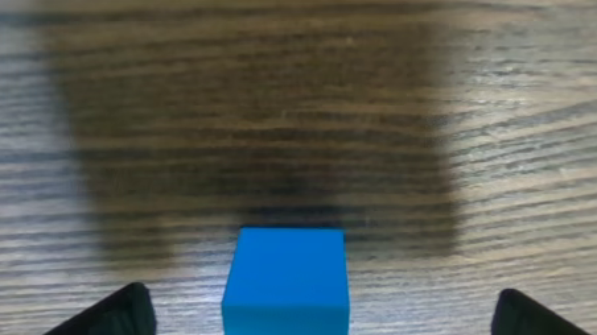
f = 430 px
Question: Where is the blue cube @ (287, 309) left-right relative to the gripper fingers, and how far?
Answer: Left by 0.7 cm.

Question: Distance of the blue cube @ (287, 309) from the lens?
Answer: About 8.5 cm.

